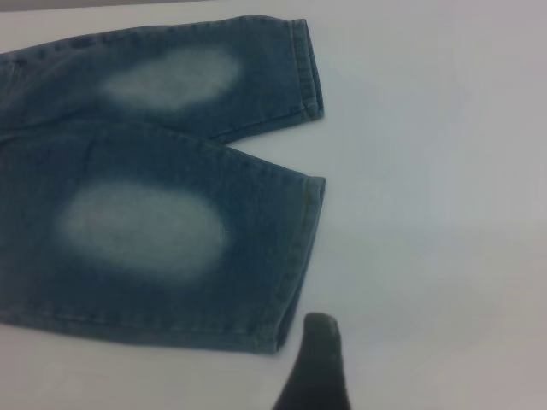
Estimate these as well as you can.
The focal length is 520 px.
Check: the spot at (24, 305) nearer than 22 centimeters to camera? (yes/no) no
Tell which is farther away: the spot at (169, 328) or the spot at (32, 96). the spot at (32, 96)
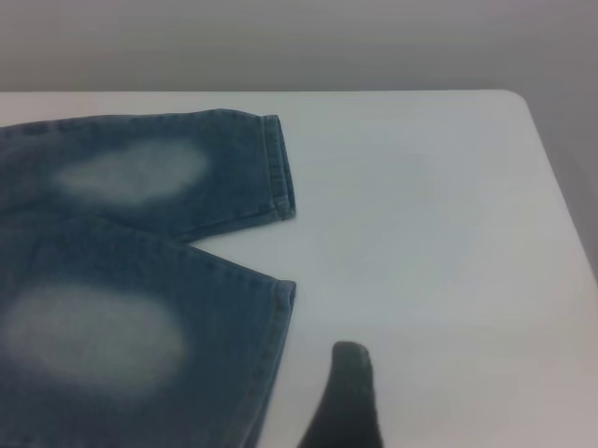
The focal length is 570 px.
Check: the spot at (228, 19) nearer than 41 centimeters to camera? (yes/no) no
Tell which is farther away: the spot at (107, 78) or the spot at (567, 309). the spot at (107, 78)
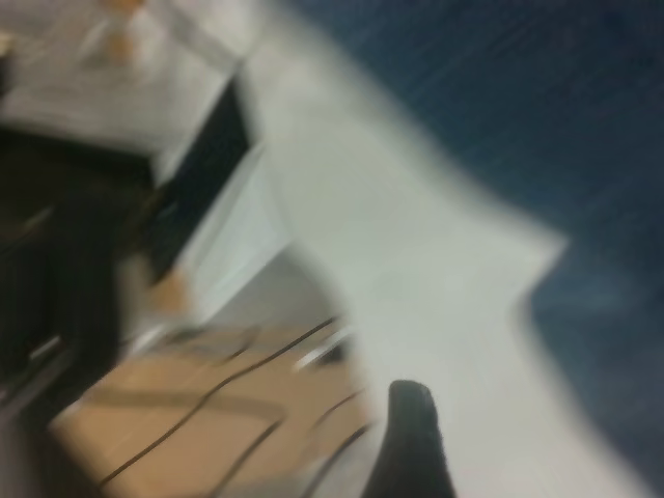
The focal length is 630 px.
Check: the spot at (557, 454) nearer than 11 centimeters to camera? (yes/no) no
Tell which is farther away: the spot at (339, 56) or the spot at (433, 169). the spot at (339, 56)
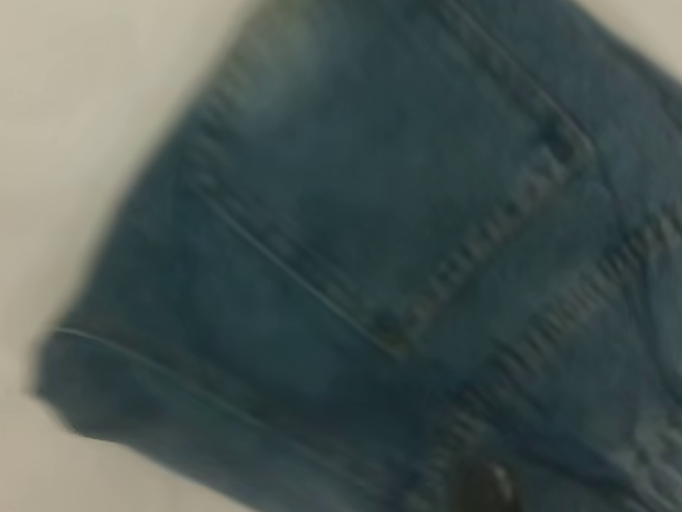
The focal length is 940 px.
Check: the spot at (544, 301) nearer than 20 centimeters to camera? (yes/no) no
